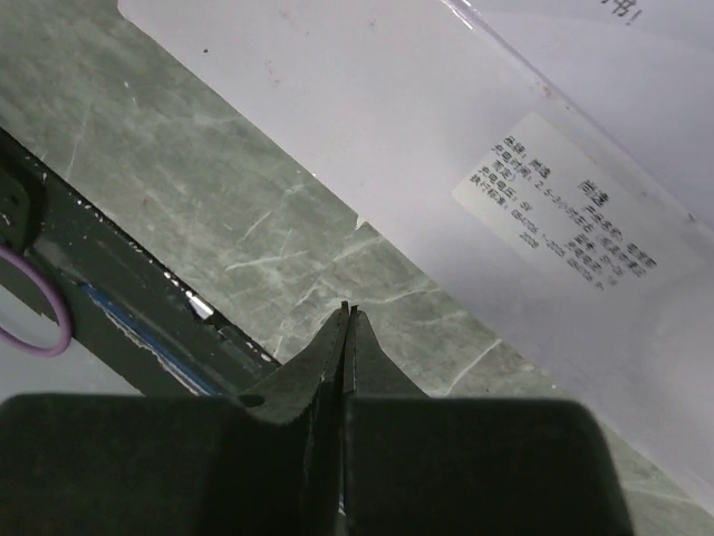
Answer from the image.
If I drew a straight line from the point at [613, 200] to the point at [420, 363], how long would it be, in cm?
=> 13.9cm
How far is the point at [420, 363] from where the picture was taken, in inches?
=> 8.5in
